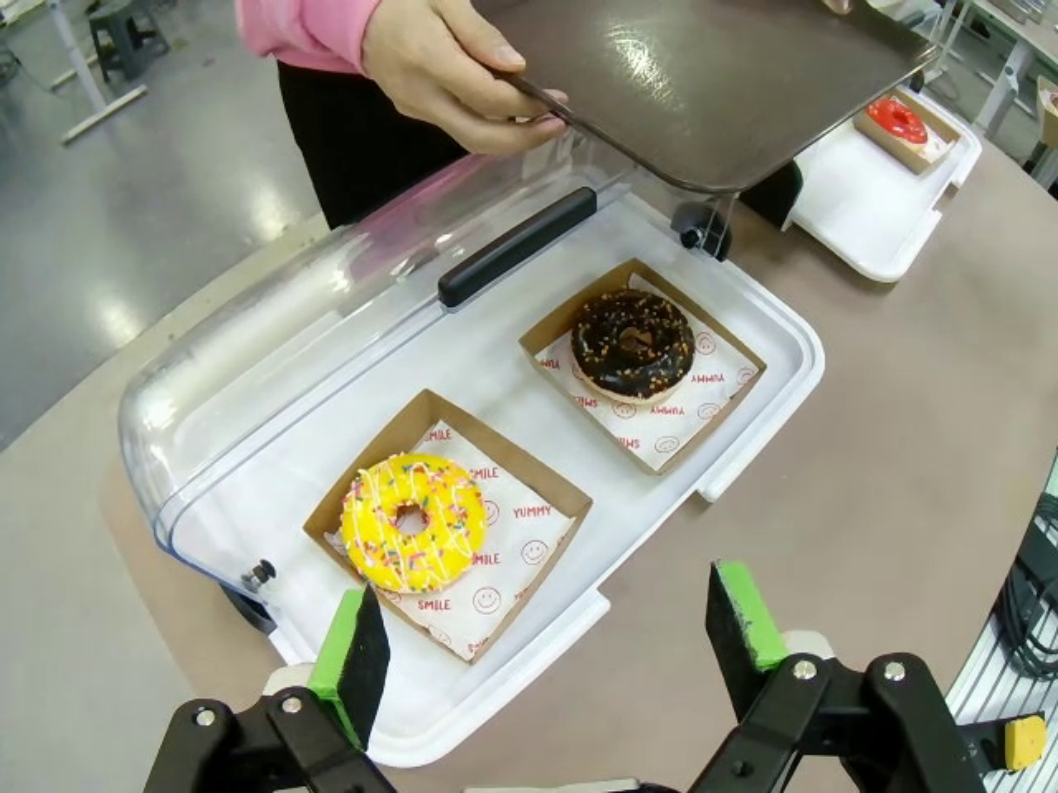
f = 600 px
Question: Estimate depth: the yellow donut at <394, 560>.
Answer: About 35.3 centimeters from the camera.

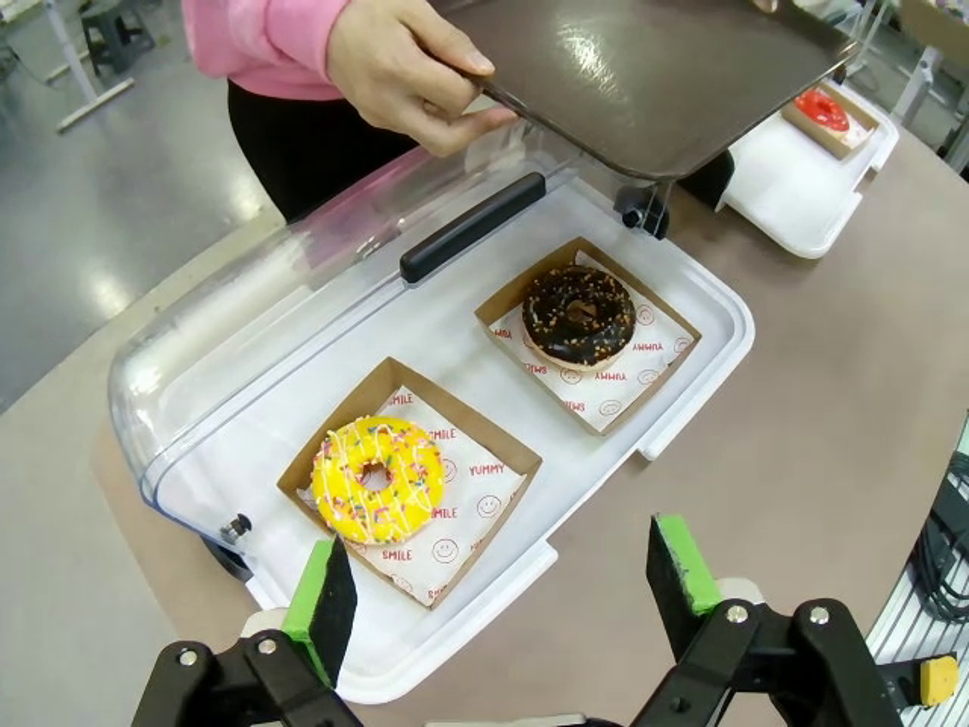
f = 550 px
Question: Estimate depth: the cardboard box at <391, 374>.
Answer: About 41.3 centimeters from the camera.

